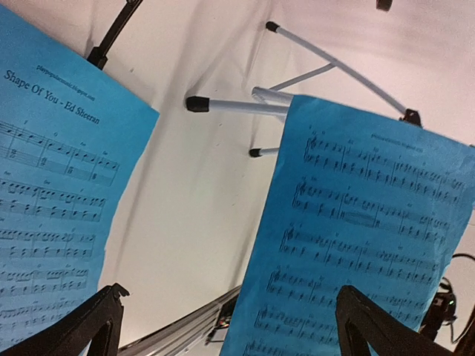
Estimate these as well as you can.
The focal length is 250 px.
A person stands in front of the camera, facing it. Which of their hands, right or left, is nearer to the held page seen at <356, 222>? left
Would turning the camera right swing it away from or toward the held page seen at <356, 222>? toward
